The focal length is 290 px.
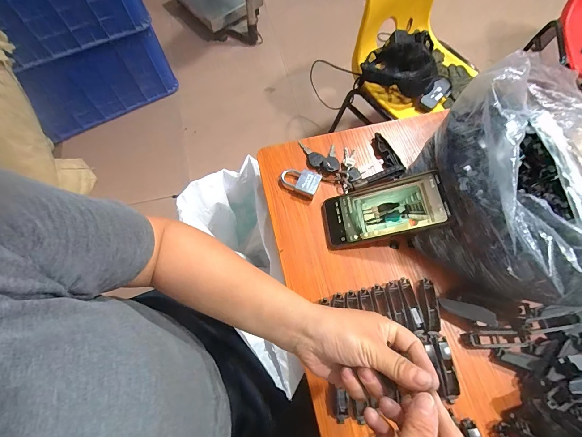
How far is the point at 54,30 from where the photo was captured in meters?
0.965

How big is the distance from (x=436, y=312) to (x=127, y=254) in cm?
37.3

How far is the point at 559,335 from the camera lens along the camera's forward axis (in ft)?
1.209

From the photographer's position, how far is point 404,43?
894 millimetres

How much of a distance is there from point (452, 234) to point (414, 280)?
0.278ft

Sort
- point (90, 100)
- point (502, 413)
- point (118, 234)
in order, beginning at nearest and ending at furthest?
point (118, 234) → point (502, 413) → point (90, 100)

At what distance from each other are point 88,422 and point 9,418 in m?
0.041

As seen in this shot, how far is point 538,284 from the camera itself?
0.329 metres

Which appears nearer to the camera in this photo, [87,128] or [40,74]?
[40,74]

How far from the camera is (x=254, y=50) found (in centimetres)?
151.3

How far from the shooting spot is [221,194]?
553mm

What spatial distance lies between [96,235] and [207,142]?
1.118 m

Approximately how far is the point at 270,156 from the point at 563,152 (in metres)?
0.407

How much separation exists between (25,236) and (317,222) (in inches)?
13.24

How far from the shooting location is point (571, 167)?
0.383 metres

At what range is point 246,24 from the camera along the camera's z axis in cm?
141.3

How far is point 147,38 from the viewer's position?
110.1 centimetres

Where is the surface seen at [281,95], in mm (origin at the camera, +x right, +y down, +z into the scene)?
(-44, -543, 1295)

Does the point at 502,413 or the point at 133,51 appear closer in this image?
the point at 502,413

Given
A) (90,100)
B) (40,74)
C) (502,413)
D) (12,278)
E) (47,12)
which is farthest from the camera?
(90,100)

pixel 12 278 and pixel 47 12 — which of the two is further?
pixel 47 12

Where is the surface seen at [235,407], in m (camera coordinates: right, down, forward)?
(-0.078, 0.268, 0.420)

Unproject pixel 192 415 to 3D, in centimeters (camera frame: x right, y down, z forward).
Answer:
(-9.3, 18.5, 27.8)
